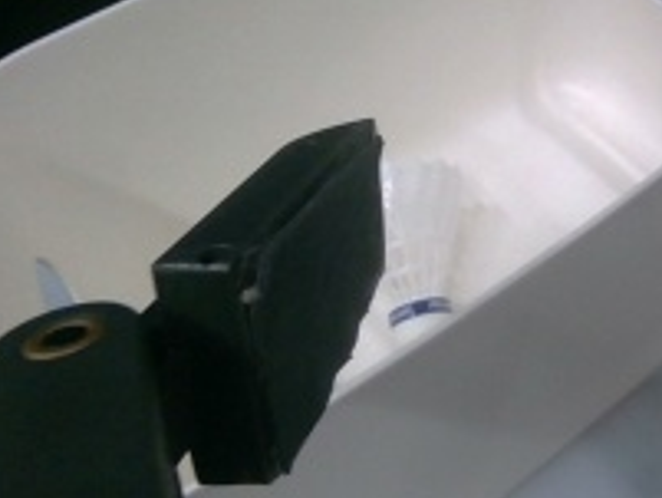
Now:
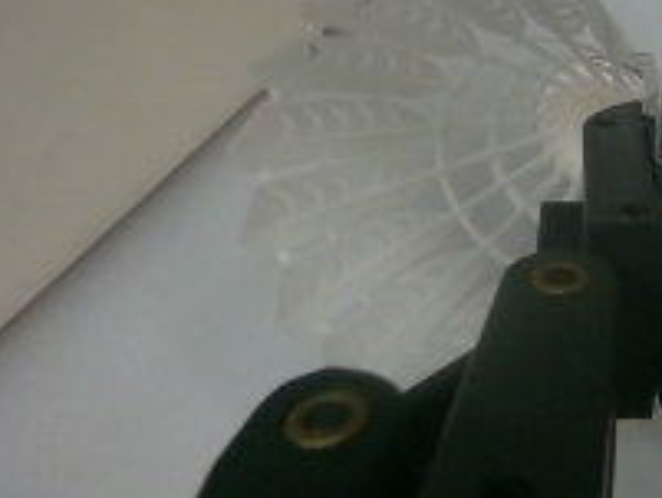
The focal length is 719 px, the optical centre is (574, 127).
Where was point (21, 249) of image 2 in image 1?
[568, 429]
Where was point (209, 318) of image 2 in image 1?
[636, 488]
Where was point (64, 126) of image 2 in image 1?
[614, 373]
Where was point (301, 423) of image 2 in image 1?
on the gripper
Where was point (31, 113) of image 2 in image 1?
[610, 367]
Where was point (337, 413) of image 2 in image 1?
on the gripper
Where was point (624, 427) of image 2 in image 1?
out of view
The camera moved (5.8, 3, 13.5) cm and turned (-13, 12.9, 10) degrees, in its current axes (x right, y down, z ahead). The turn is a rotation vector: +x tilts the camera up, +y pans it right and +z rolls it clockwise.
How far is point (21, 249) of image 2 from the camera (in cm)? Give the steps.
Match in image 1: (568, 429)
Lens distortion: too large to triangulate
Depth ≈ 13.7 cm
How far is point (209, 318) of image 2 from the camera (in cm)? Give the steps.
Match in image 1: (636, 488)
Lens distortion: small
With the camera's turn undone = (636, 488) rotated by (13, -12.9, -10) degrees = (518, 300)
Disparity in x = 518 - 209 = 309 px
Pixels from centre = 518 - 574 = -56 px
Depth = (focal length · move right - pixels from centre · move ahead) / disparity = (719 · 5.8 - (-56) · 13.5) / 309 = (4170.2 - (-756)) / 309 = 4926.2 / 309 = 15.9 cm
